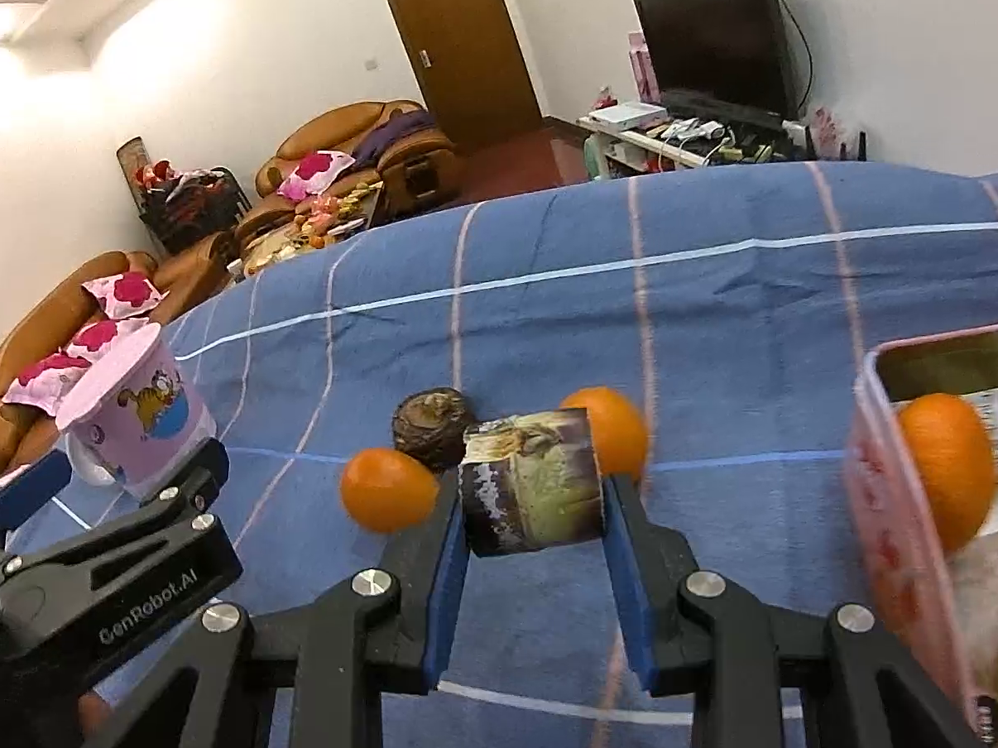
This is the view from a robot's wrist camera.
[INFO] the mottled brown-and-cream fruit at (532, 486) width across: 3cm
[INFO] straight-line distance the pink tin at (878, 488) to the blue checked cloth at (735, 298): 10cm
